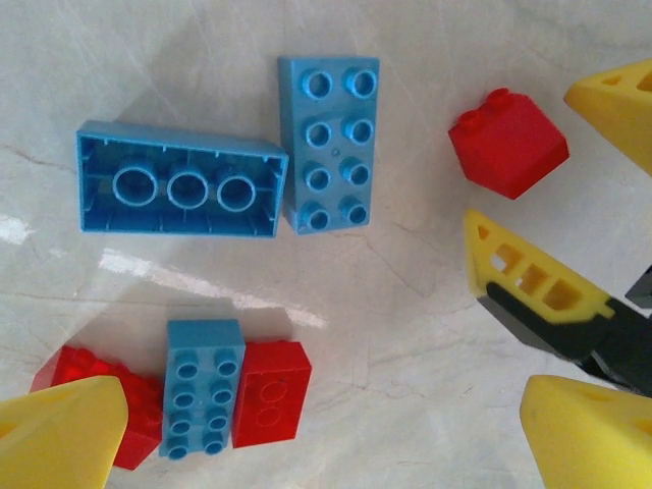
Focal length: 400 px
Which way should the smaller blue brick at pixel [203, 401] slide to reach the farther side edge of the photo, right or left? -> right
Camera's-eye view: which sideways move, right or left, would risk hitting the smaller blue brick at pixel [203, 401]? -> left
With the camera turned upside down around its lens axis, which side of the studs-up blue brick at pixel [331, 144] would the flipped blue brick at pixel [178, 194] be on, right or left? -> right
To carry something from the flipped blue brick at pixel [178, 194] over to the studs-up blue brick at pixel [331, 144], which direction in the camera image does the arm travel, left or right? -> right
